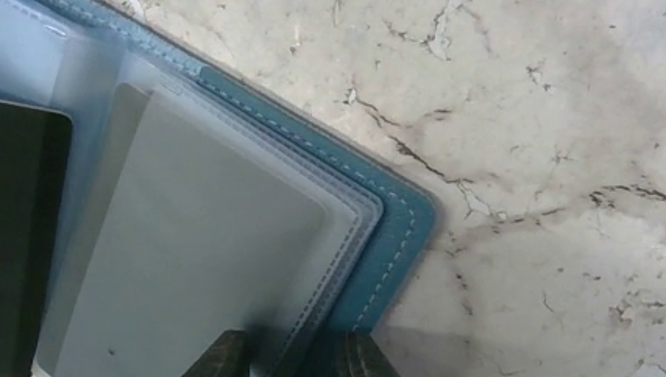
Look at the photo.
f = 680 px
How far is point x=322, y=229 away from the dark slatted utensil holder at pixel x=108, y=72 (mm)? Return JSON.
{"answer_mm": null}

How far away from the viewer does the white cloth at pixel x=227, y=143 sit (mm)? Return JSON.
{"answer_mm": null}

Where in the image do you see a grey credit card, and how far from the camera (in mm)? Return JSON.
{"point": [192, 250], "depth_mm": 151}

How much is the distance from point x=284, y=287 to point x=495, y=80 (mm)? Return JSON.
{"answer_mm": 60}

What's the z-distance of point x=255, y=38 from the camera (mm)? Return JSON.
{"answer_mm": 140}

